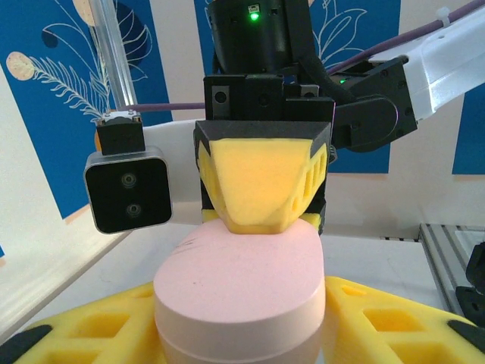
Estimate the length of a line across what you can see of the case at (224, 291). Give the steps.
Physical size ≈ 3.6 cm
Edge pixels: (154, 291), (324, 291)
Size in the image = 324 − 154 = 170 px
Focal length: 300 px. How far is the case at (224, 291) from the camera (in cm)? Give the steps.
Distance from the camera = focal length × physical size / size in the image = 300 × 3.6 / 170 = 6.4 cm
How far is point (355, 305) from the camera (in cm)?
6.7
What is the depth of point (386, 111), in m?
0.208
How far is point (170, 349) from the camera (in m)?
0.062
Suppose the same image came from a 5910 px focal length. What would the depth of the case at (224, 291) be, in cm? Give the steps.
Distance from the camera = focal length × physical size / size in the image = 5910 × 3.6 / 170 = 125.2 cm
